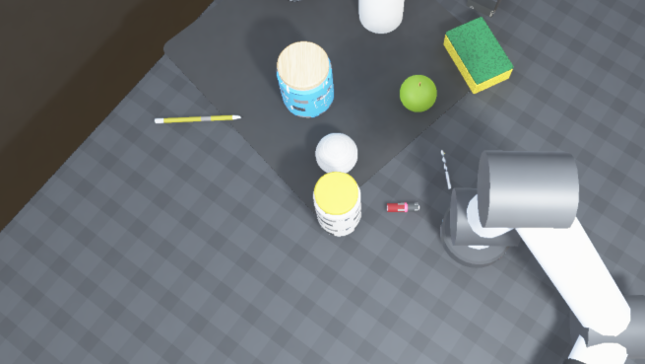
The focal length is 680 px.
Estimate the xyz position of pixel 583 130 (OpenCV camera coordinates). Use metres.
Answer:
(0.435, -0.085, 1.108)

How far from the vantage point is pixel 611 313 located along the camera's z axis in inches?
32.44

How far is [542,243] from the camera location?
28.88 inches

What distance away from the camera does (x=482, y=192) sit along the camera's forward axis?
0.731m

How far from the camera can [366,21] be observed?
1166 millimetres

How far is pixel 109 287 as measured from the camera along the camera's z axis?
107.1cm

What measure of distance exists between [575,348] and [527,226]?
26.9 centimetres

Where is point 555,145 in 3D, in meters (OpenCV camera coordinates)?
(0.386, -0.060, 1.102)

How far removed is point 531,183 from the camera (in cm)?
68.0

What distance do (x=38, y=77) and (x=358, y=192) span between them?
27.94 inches

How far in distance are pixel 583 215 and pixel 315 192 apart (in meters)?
0.438

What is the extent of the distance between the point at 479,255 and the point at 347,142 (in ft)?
0.872

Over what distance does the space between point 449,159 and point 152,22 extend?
774 millimetres

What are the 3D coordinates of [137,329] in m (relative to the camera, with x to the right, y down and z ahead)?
(-0.276, 0.221, 1.048)

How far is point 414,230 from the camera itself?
1.071 meters

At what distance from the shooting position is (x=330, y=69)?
106.2 centimetres

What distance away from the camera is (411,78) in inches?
43.27
